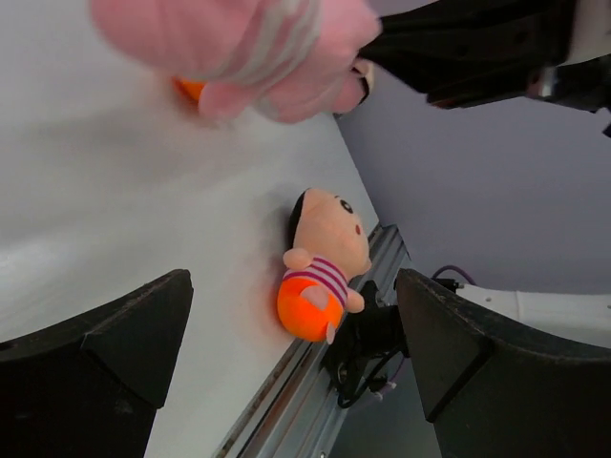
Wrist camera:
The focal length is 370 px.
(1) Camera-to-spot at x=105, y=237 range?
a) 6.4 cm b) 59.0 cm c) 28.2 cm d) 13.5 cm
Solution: c
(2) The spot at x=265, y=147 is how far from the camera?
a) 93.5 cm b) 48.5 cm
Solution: b
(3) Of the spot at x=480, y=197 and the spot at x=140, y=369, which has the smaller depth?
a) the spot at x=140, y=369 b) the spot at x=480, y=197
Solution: a
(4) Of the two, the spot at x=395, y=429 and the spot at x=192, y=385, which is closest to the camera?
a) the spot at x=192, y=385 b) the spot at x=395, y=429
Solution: a
